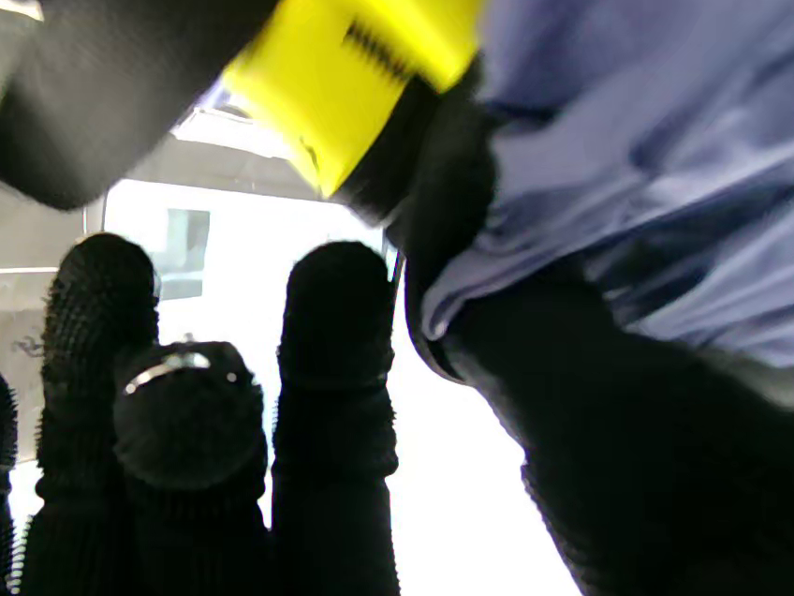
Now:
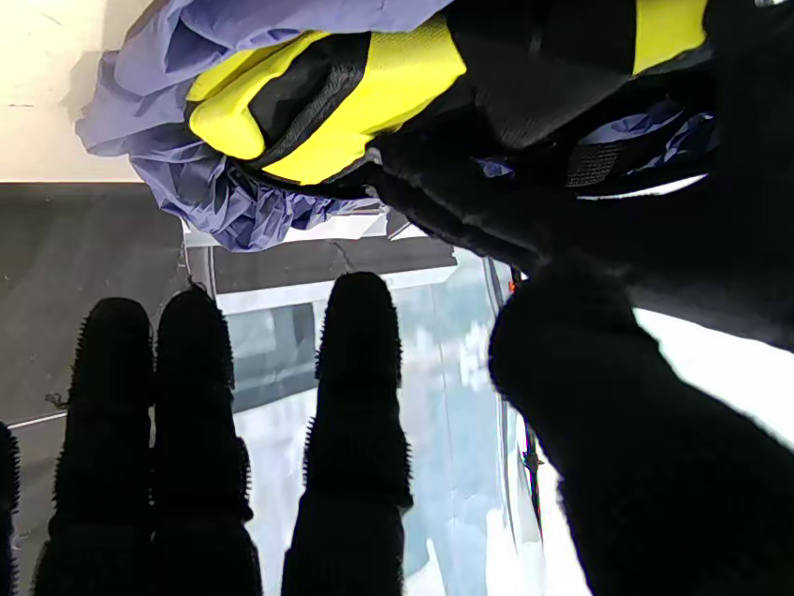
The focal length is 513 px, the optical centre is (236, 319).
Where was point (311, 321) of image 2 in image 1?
[205, 230]
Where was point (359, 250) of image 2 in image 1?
[270, 169]
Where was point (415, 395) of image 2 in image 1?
hidden
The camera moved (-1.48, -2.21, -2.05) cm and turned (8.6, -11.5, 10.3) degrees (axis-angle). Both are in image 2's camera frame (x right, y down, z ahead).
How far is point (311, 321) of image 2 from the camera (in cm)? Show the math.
In image 1: (205, 230)
Lens distortion: small
Without the rotation = (205, 230) rotated by (-8.6, 11.5, -10.3) degrees = (299, 305)
Shift in y = 305 − 321 = -16 px
Pixels from centre = 305 − 319 = -14 px
Depth = (focal length × move down − pixels from centre × move ahead) ÷ shift = (513 × (-2.21) − (-14) × (-2.05)) ÷ (-16) = (-1133.73 − 28.7) ÷ (-16) = -1162.43 ÷ (-16) = 72.7 cm
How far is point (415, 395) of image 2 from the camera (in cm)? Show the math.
In image 1: hidden, so can't triangulate
Depth by eye ≈ 83.0 cm
